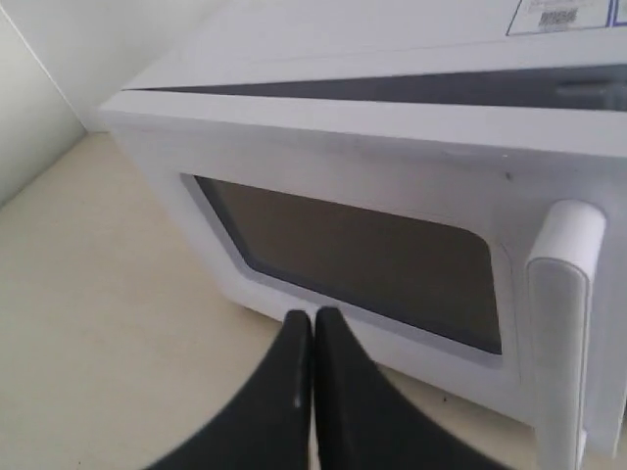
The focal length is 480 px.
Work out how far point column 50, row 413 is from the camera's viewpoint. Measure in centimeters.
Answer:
45.6 cm
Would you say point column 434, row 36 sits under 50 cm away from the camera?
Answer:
Yes
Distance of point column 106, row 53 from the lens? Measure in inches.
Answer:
31.4 in
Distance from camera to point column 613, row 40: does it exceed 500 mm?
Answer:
No
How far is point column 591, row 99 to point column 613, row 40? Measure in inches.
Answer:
1.5 in
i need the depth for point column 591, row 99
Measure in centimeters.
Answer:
20.5 cm
